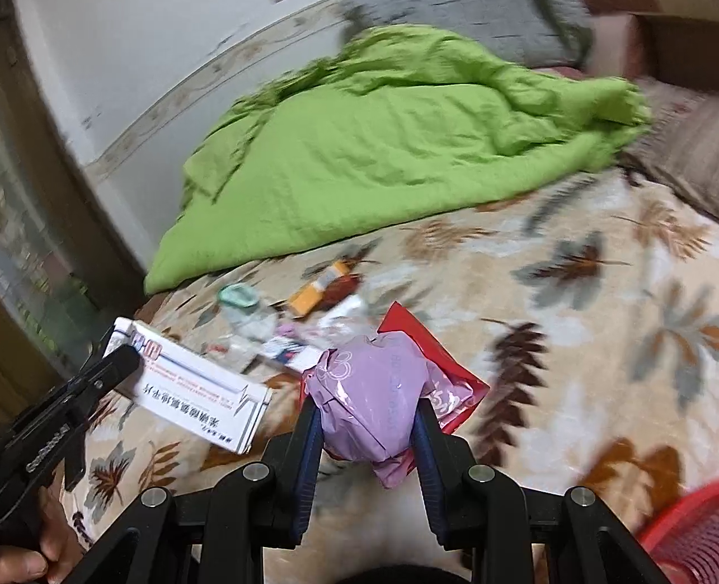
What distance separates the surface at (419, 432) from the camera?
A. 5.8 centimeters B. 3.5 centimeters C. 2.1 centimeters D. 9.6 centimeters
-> D
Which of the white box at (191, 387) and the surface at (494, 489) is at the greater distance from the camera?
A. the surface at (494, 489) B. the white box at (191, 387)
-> B
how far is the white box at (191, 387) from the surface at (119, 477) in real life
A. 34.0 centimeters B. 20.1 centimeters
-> A
